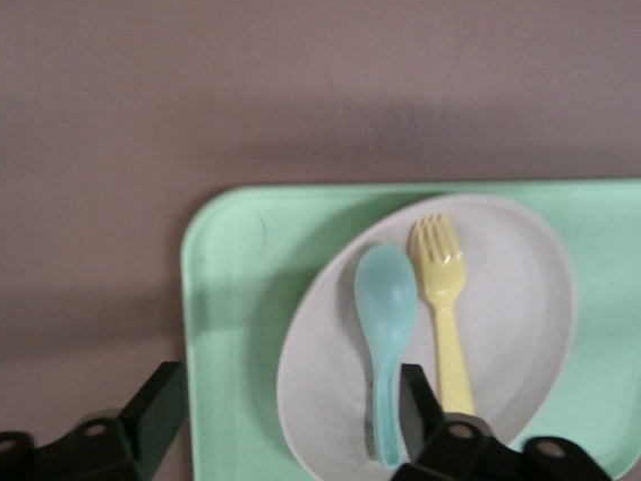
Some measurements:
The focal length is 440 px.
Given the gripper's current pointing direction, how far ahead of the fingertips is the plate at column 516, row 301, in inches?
4.3 inches.
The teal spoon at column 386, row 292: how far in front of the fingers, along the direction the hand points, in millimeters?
68 millimeters.
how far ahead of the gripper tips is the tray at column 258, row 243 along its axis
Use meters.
0.066 meters.
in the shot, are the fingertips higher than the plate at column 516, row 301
No.
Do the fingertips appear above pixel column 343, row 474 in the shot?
Yes.
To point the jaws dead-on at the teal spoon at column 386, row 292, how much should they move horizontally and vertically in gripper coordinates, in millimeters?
46 millimeters to the right, 25 millimeters up.
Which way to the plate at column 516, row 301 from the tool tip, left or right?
Right.
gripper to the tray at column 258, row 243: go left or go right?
Left.
